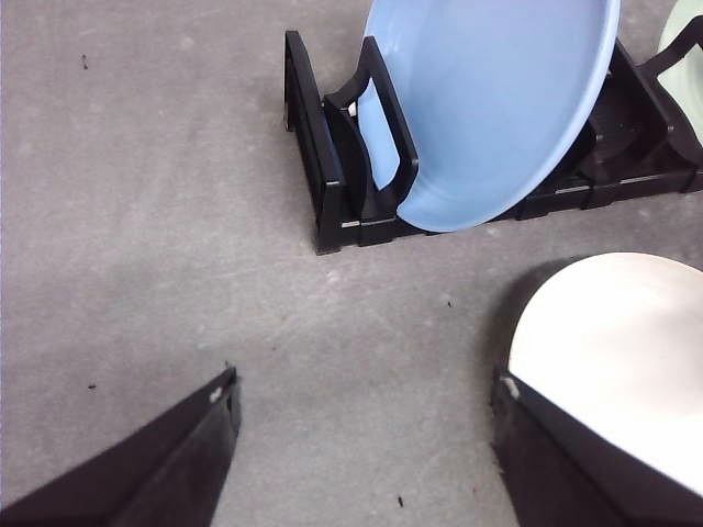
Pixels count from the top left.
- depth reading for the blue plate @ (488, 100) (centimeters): 29.7
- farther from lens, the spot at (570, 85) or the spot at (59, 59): spot at (59, 59)
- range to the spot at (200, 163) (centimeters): 36.1
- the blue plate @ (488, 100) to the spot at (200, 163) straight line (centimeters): 20.4
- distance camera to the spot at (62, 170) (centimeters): 34.3
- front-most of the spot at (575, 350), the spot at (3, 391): spot at (3, 391)
